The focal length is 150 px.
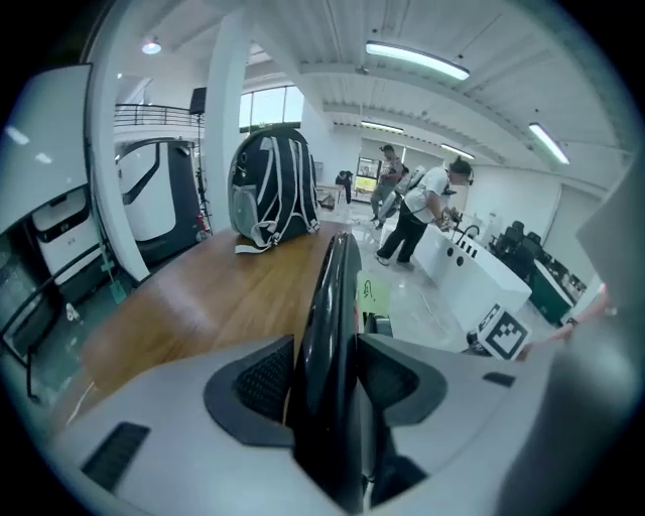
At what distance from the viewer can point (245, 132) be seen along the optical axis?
12.579 feet

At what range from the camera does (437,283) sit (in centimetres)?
166.6

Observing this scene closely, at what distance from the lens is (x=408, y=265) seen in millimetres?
2022

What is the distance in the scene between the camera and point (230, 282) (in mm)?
362

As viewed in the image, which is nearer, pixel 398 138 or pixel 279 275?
pixel 279 275

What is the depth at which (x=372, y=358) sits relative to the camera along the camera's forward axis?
0.288 ft

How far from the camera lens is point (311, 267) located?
463 mm

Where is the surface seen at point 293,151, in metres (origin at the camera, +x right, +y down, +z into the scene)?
(-0.105, -0.362, 0.443)

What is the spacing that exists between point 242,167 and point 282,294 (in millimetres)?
406

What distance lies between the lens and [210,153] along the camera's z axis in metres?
0.992

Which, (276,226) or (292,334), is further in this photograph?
(276,226)

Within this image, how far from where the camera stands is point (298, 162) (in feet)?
1.565

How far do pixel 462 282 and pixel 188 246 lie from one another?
281.4cm

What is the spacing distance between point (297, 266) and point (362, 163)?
19.336 ft

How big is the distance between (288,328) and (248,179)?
0.434 m

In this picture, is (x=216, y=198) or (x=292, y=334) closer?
(x=292, y=334)

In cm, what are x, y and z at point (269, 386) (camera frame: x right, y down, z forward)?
(-3.3, 7.7, 7.3)
